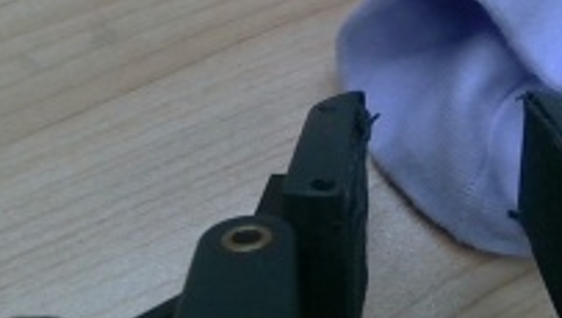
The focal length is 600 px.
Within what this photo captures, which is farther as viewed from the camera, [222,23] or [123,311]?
[222,23]

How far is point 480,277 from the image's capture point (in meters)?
0.114

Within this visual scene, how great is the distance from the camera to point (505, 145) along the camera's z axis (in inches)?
4.41

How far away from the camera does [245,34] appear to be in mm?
137

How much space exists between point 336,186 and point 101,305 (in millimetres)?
63

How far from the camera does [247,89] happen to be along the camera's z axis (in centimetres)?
13.2

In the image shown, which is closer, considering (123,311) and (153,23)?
(123,311)

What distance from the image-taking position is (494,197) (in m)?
0.111

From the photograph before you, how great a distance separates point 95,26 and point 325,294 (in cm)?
9.0

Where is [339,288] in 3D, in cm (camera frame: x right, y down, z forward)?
(0.8, 1.6, 7.8)

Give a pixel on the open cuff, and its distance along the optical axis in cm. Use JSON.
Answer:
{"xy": [460, 53], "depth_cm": 11.6}

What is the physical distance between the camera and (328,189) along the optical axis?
7.6 cm

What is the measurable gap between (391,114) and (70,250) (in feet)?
0.219

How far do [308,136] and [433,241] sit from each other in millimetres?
44

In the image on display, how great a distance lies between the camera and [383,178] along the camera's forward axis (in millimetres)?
123

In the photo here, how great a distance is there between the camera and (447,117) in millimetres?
114

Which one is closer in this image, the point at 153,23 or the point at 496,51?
the point at 496,51

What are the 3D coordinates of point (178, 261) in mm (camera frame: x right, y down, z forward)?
(-19, 19, 120)
